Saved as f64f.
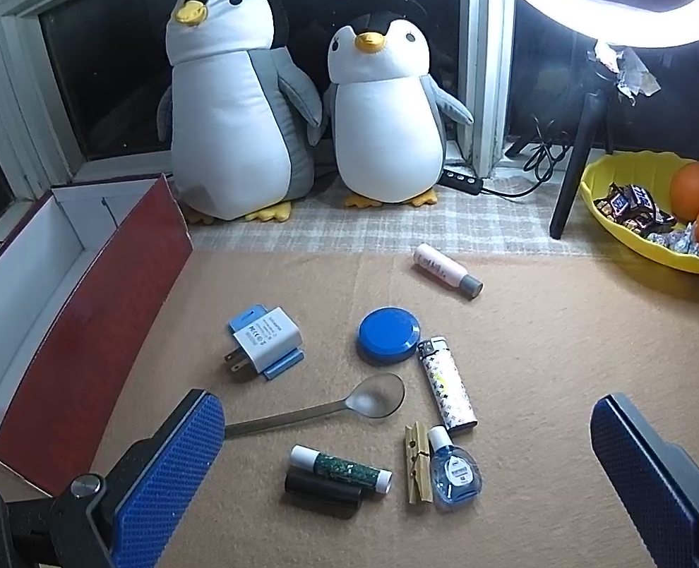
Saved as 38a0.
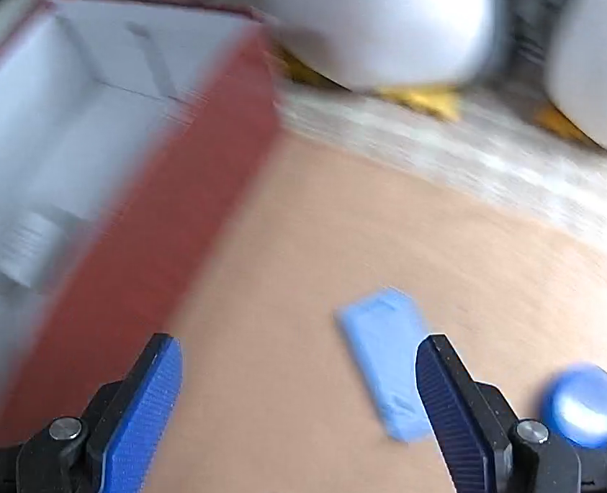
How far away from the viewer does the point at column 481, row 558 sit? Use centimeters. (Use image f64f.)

22.3 cm

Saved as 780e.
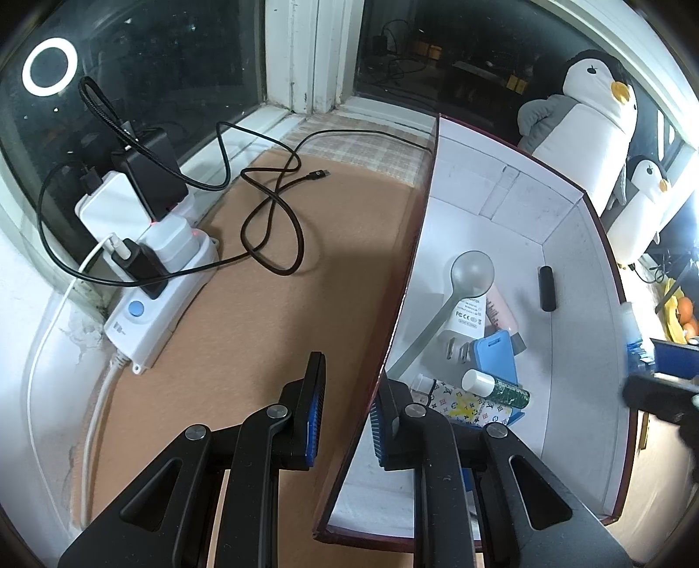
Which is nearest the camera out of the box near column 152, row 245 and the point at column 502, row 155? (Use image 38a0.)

the box near column 152, row 245

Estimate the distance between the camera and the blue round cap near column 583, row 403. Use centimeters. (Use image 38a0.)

19.0 cm

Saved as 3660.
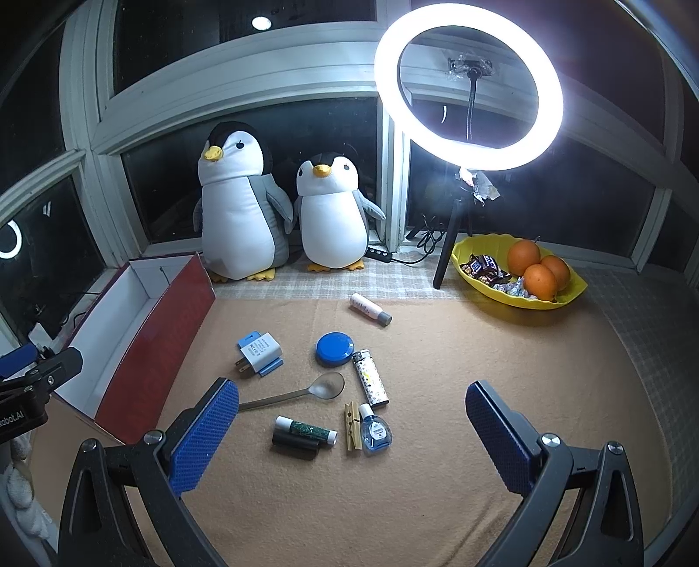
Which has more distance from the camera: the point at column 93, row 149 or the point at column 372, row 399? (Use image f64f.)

the point at column 93, row 149

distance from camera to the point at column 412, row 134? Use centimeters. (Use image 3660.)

34.1 cm

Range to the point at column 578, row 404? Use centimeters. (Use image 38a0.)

19.0 cm

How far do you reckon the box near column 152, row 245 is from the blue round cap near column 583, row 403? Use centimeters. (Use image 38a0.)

23.1 cm

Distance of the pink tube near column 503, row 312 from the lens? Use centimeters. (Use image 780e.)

19.8 cm

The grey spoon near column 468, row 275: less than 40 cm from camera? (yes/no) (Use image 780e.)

yes

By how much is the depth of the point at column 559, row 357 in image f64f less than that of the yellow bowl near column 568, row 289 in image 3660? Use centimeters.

8.0 cm

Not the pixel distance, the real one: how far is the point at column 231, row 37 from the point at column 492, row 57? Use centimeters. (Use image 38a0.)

17.2 cm

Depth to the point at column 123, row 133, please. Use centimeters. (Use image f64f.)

61.6 cm

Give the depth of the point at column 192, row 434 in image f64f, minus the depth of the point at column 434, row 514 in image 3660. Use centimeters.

-10.1 cm

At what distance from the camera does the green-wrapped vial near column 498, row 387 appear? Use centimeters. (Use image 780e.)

15.3 cm

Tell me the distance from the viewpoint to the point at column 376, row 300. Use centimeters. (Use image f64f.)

38.7 cm

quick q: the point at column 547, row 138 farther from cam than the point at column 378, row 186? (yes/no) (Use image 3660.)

no

